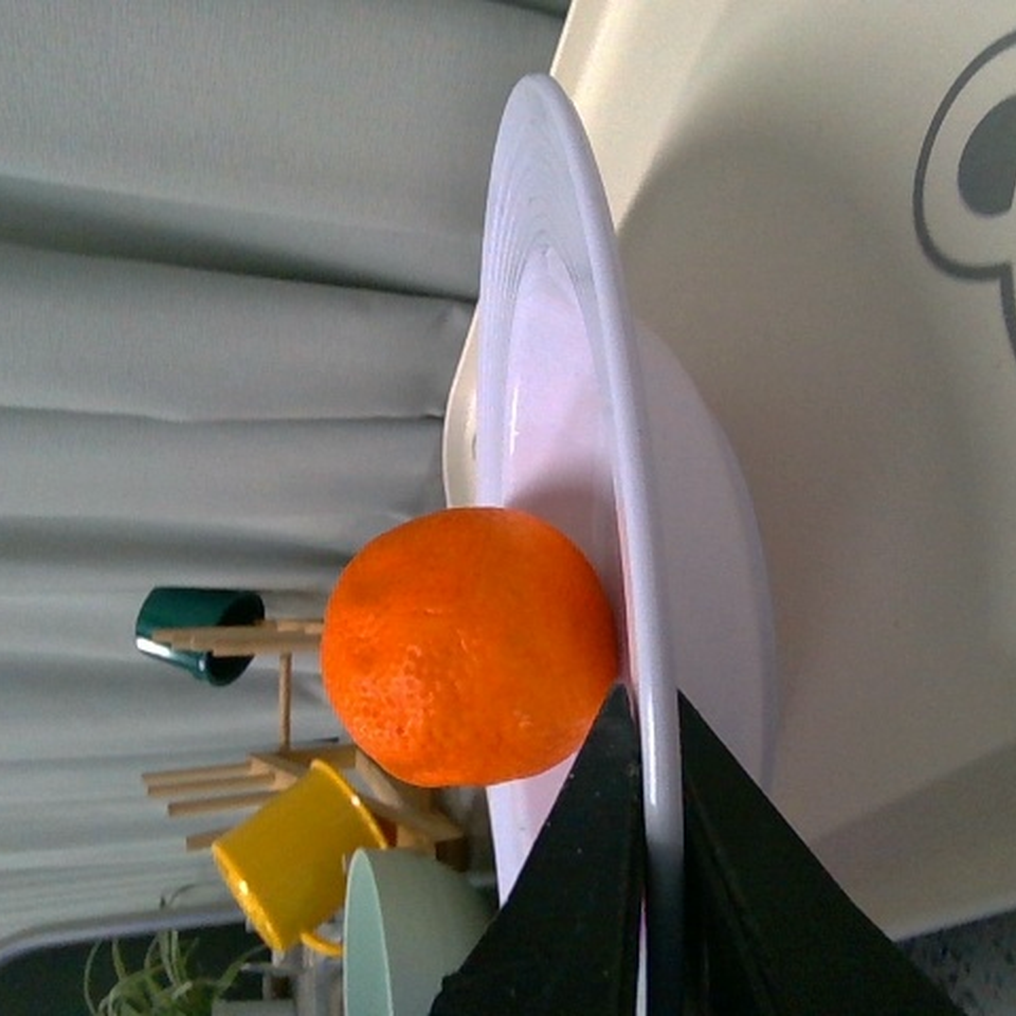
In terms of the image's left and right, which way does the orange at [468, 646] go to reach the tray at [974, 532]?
Right.
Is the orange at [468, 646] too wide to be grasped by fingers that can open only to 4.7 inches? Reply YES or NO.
NO.
